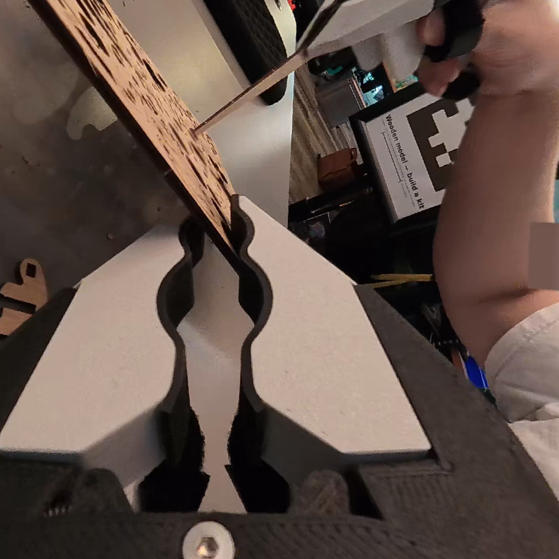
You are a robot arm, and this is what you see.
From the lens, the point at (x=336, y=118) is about 442.3 centimetres away.
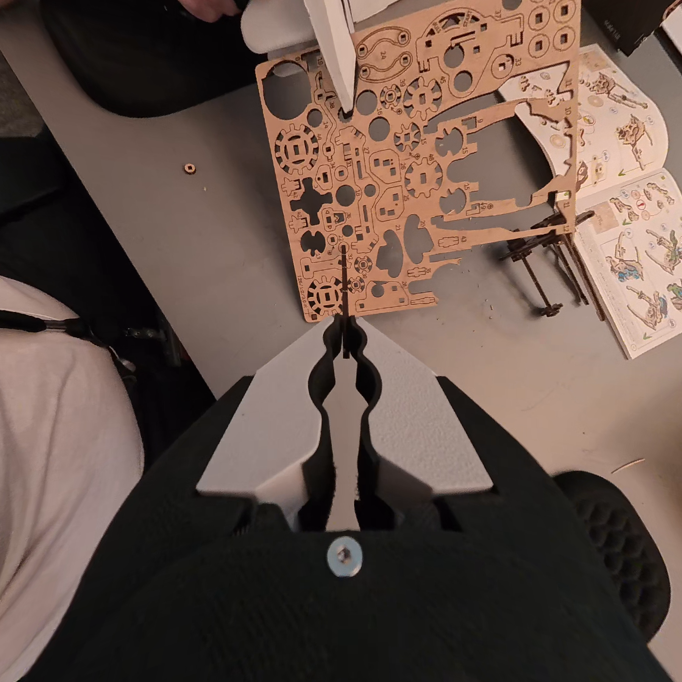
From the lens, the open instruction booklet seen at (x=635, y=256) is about 28.0 centimetres away.
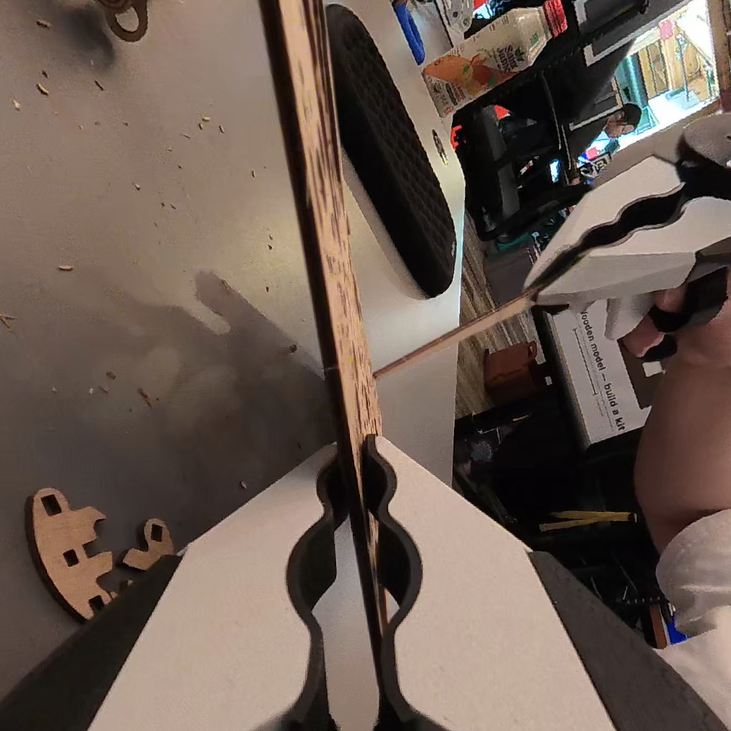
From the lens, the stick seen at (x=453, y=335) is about 28.9 centimetres away.
